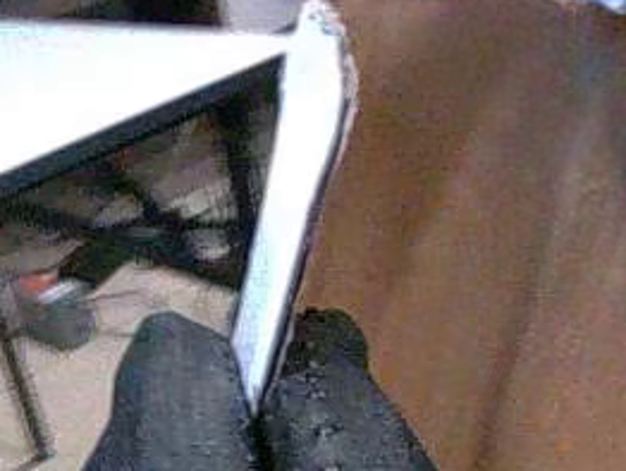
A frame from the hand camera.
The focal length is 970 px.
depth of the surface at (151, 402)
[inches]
2.9 in
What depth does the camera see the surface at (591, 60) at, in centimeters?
14.5 cm
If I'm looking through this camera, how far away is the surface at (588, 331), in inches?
5.8 in
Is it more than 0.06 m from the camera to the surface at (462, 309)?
yes
